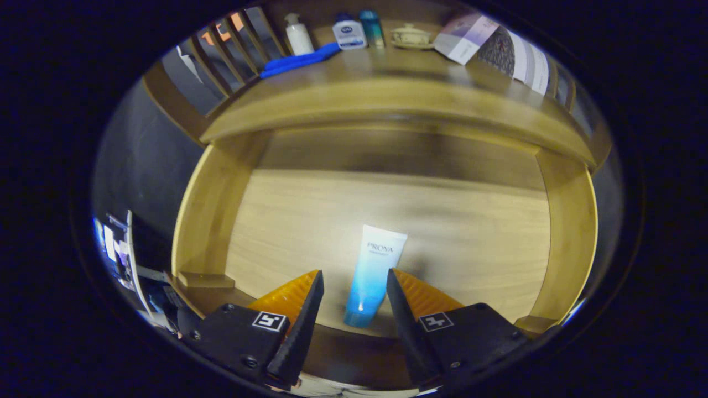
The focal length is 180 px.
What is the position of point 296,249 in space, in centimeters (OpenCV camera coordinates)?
(-7.7, 6.8, 20.5)

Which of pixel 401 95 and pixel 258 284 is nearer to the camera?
pixel 401 95

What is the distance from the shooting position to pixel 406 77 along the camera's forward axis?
0.425 ft

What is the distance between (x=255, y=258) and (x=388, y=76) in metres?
0.305

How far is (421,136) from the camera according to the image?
0.239 metres

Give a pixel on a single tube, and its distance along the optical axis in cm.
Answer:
[373,271], 16.8 cm

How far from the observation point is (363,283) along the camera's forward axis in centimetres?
16.4

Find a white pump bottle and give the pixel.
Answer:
(299, 35)

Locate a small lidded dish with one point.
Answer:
(411, 36)

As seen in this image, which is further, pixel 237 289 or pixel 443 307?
pixel 237 289

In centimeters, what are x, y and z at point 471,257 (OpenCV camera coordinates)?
(12.9, 7.3, 16.4)

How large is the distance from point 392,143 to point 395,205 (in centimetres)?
10.9

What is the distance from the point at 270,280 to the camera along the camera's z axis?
193 mm

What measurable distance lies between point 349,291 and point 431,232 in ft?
0.393

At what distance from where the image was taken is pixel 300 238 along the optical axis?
21.0 cm

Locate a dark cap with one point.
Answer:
(344, 17)

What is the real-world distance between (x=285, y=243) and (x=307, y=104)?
186mm

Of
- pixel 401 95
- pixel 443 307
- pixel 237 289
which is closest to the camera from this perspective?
pixel 443 307

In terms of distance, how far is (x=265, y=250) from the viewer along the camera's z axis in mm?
211

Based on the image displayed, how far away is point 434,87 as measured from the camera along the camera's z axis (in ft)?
0.381

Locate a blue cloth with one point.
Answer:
(299,61)

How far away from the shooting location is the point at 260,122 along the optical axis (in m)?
0.137

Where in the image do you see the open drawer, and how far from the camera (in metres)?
[442, 221], 0.188 metres
